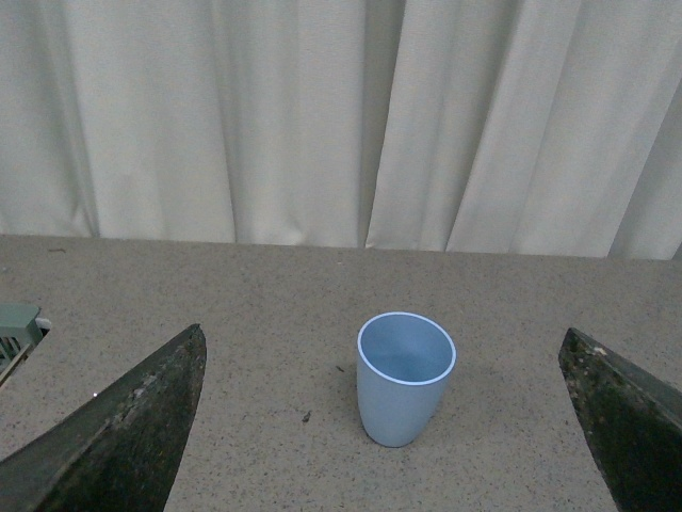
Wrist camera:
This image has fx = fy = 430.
Operator: I need to center on the blue cup seen at (406,351). Shift left or right?
Robot: Right
Operator: Where is the blue cup seen at (406,351) vertically relative to where my hand is pointing, in the wrist camera image?
Robot: Down by 202mm
Operator: Still short of the blue cup seen at (406,351) after the jaws advance 100mm straight ahead? (Y/N)
Robot: Y
